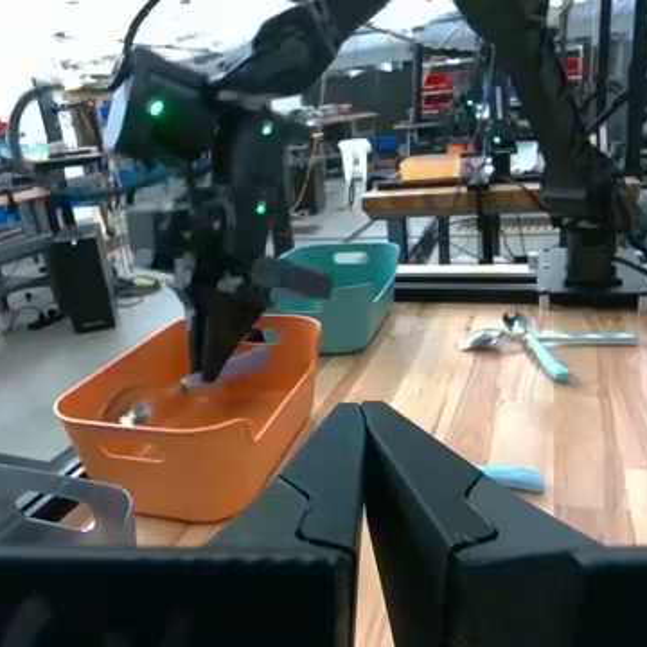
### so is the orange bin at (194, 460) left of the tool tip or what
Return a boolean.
True

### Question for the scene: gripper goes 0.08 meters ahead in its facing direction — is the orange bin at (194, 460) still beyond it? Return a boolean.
True

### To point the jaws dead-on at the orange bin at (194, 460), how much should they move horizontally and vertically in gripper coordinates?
0.083 meters to the left, 0.142 meters down

